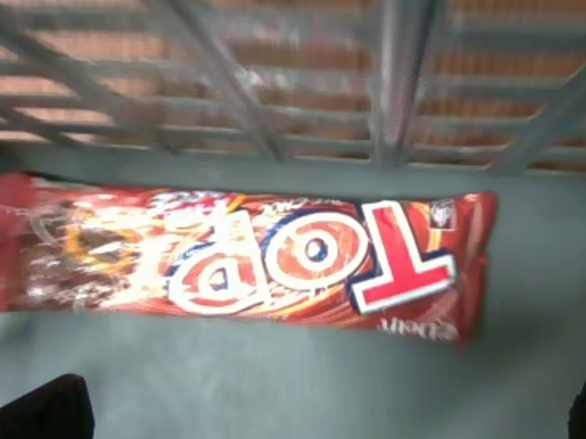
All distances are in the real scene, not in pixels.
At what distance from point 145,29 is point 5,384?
0.17m

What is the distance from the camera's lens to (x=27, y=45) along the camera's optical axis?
102mm

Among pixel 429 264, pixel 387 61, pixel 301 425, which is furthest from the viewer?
pixel 301 425

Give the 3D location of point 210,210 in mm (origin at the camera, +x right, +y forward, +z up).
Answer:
(-27, 175, 3)

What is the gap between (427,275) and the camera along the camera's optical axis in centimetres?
16.1

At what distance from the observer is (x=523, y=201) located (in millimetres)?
171

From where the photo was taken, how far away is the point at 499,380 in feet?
0.56

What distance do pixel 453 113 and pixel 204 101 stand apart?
0.06 meters

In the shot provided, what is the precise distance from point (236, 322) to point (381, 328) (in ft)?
0.18

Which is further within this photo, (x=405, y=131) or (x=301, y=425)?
(x=301, y=425)

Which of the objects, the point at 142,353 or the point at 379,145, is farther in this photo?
the point at 142,353

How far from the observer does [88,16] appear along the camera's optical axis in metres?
0.09

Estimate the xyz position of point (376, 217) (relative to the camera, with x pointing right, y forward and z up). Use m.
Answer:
(0.027, 0.165, 0.001)

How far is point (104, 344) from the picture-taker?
0.646 ft

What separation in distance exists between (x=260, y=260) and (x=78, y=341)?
0.08 meters

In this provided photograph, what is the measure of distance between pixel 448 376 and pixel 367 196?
6.8cm

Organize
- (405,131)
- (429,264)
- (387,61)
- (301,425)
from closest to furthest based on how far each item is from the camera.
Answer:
(387,61) < (405,131) < (429,264) < (301,425)

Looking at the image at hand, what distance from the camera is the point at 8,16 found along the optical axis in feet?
0.30

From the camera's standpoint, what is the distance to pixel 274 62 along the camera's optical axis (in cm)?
9.9

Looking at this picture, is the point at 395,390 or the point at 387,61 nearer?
the point at 387,61

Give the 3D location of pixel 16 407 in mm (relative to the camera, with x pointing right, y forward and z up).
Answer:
(-43, 83, -30)

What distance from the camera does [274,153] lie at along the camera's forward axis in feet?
0.56

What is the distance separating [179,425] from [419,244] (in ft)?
0.36
